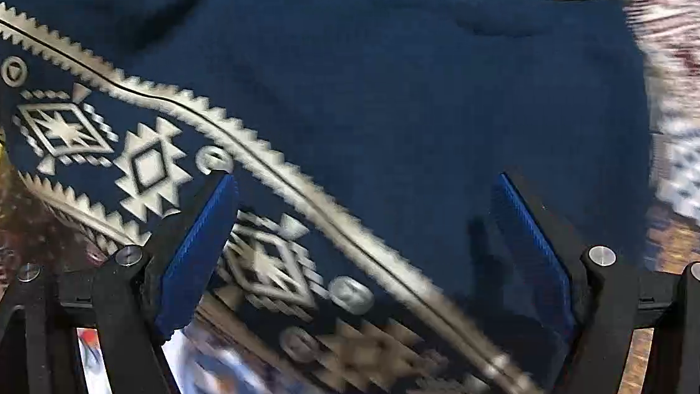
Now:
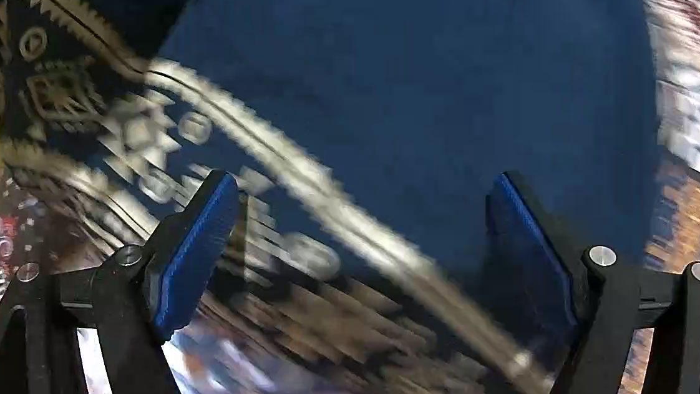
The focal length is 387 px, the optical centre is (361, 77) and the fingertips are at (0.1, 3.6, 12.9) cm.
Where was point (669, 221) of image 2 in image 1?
[654, 259]
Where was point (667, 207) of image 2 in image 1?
[652, 247]
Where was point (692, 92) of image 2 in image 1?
[681, 140]
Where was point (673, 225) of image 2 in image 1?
[657, 262]
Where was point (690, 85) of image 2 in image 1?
[680, 133]
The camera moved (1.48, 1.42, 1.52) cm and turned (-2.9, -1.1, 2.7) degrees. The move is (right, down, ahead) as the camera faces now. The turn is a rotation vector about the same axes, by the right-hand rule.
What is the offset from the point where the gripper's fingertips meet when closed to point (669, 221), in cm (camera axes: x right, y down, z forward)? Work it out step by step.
In image 1: (654, 259)
Lens distortion: too large to triangulate
Estimated depth ≈ 14.7 cm
Right of the camera ≈ 16.6 cm
Down from the camera ≈ 7.7 cm
Offset = (right, down, depth) - fingertips = (16.6, 7.7, 14.7) - (0.1, 3.6, 12.9) = (16.5, 4.1, 1.8) cm
Would closing now pinch that exact spot? no
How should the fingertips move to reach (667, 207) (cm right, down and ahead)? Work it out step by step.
In image 1: (652, 247)
Lens distortion: too large to triangulate
Estimated depth ≈ 15.0 cm
Right of the camera ≈ 16.5 cm
Down from the camera ≈ 7.0 cm
Offset = (right, down, depth) - fingertips = (16.5, 7.0, 15.0) - (0.1, 3.6, 12.9) = (16.4, 3.4, 2.1) cm
Would closing now pinch that exact spot? no
